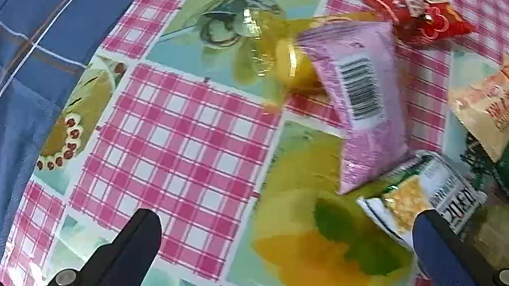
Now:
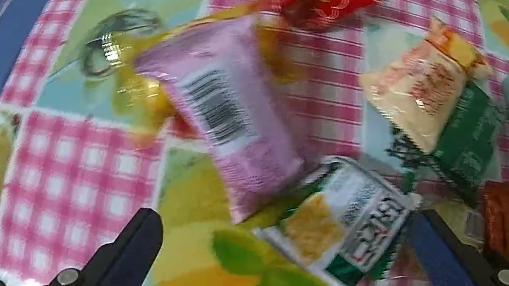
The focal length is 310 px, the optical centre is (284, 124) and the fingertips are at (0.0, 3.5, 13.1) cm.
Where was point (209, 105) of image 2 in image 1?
[356, 86]
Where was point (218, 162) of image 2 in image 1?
[347, 135]
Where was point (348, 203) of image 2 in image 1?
[436, 188]
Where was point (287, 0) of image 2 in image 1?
[404, 17]
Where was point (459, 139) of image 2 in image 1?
out of view
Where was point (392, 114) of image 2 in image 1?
[470, 126]
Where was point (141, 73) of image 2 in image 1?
[301, 46]
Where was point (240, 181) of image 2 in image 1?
[360, 154]
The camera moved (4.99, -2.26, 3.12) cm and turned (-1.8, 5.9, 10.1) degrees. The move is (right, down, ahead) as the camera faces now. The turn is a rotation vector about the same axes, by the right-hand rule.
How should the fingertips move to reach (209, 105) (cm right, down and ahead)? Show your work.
Match in image 1: (356, 86)
Lens distortion: small
With the camera's turn undone = (356, 86) rotated by (1.8, -5.9, -10.1) degrees = (315, 68)
Shift in x = 315 − 209 = 106 px
Pixels from centre = 315 − 284 = 31 px
Depth = (focal length × move right − pixels from centre × move ahead) ÷ shift = (310 × 4.99 − 31 × 3.12) ÷ 106 = (1546.9 − 96.72) ÷ 106 = 1450.18 ÷ 106 = 13.7 cm
Right of the camera = (x − centre x) × depth ÷ focal length = (209 − 284) × 13.7 ÷ 310 = -3.3 cm
Down from the camera = (y − centre y) × depth ÷ focal length = (105 − 124) × 13.7 ÷ 310 = -0.8 cm
From the fingertips = (right, down, depth) − fingertips = (-3.3, -0.8, 13.7) − (0.0, 3.5, 13.1) = (-3.3, -4.3, 0.6) cm
Is that point where the fingertips would close? no
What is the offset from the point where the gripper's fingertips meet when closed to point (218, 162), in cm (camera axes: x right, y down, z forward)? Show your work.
Match in image 1: (347, 135)
Lens distortion: small
With the camera's turn undone = (347, 135) rotated by (1.8, -5.9, -10.1) degrees = (315, 117)
Shift in x = 315 − 218 = 97 px
Pixels from centre = 315 − 284 = 31 px
Depth = (focal length × move right − pixels from centre × move ahead) ÷ shift = (310 × 4.99 − 31 × 3.12) ÷ 97 = (1546.9 − 96.72) ÷ 97 = 1450.18 ÷ 97 = 15.0 cm
Right of the camera = (x − centre x) × depth ÷ focal length = (218 − 284) × 15.0 ÷ 310 = -3.2 cm
Down from the camera = (y − centre y) × depth ÷ focal length = (162 − 124) × 15.0 ÷ 310 = 1.8 cm
From the fingertips = (right, down, depth) − fingertips = (-3.2, 1.8, 15.0) − (0.0, 3.5, 13.1) = (-3.2, -1.7, 1.9) cm
Is that point where the fingertips would close? no
